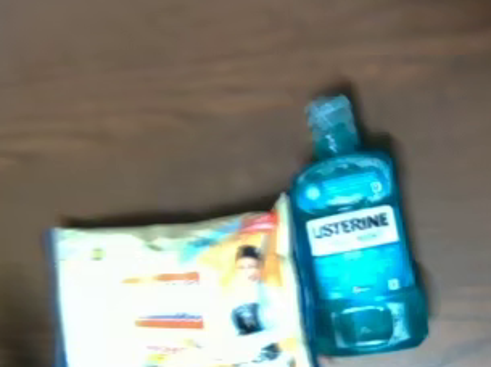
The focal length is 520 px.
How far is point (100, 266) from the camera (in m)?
0.401
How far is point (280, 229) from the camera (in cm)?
35.6
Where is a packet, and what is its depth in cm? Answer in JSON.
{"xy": [176, 292], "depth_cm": 37.1}
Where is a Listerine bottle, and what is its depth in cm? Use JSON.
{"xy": [366, 311], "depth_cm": 34.0}
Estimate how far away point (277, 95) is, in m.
0.396
